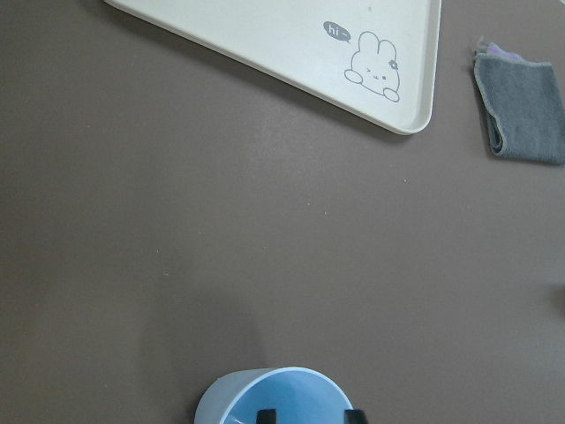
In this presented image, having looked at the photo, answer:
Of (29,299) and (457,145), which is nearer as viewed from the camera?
(29,299)

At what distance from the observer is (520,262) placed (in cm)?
40.0

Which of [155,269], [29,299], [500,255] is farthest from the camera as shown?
[500,255]

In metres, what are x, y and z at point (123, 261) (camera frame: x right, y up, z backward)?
(-0.100, -0.030, -0.258)

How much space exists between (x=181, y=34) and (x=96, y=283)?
7.41 inches

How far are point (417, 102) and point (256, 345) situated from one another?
26.8 centimetres

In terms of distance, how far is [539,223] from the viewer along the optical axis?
16.73 inches

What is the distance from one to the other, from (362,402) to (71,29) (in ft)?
1.091

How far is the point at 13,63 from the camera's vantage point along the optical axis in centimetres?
25.9

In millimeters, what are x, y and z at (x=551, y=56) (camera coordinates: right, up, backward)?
(334, 196, -508)

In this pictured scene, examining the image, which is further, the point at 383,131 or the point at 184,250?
the point at 383,131

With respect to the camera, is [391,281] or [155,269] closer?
[155,269]

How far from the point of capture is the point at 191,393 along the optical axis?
25.6 centimetres

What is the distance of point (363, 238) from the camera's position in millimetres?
334

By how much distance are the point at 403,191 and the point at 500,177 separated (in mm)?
129

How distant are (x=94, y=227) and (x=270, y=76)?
0.179 metres

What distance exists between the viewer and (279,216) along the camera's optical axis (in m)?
0.308

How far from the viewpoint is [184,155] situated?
28.9 cm

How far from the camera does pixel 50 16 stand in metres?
0.275

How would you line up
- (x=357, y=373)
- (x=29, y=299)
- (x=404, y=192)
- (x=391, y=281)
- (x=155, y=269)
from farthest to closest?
1. (x=404, y=192)
2. (x=391, y=281)
3. (x=357, y=373)
4. (x=155, y=269)
5. (x=29, y=299)

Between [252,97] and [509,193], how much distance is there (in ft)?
0.922

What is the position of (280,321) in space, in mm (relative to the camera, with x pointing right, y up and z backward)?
(-2, -75, -290)

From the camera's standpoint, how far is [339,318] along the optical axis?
30.8 cm
